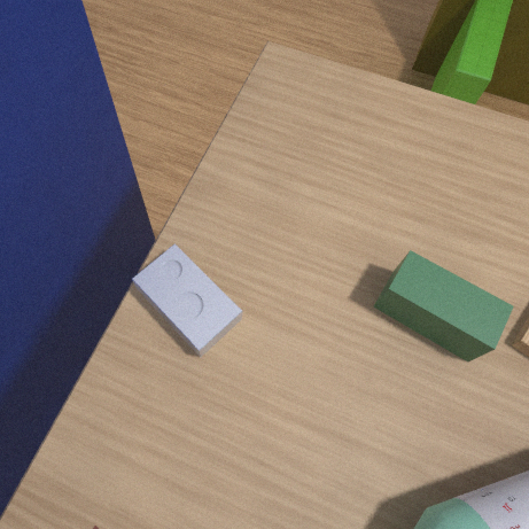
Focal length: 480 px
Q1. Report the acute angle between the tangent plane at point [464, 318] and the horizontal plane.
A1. 0 degrees.

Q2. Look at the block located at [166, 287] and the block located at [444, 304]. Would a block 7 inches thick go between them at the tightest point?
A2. No.

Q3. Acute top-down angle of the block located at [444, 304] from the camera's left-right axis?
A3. 32 degrees.

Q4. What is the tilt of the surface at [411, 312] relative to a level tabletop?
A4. 90 degrees.

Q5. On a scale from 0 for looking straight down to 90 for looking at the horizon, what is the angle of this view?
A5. 24 degrees.

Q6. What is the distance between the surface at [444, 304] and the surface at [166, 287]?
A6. 8 inches.

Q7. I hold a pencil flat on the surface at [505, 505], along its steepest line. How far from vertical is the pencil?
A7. 41 degrees.

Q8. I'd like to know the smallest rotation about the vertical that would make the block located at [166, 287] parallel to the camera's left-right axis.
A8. 45 degrees.

